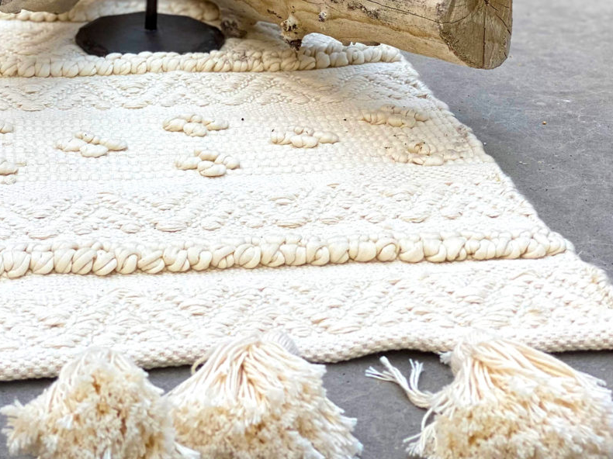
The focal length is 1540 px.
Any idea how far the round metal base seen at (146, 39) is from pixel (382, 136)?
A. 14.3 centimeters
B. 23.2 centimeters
B
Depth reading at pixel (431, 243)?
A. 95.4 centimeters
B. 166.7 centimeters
A
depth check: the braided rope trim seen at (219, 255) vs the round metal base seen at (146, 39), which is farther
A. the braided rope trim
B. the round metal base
B
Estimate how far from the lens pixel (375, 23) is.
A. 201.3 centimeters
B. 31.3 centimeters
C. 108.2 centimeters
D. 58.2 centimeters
C
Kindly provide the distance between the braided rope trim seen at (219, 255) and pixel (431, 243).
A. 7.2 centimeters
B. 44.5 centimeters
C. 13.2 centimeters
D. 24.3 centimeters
C
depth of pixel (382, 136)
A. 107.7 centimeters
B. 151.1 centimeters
A
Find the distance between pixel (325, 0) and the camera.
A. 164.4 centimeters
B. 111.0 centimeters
B
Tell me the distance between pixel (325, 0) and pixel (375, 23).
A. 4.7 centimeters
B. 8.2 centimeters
A
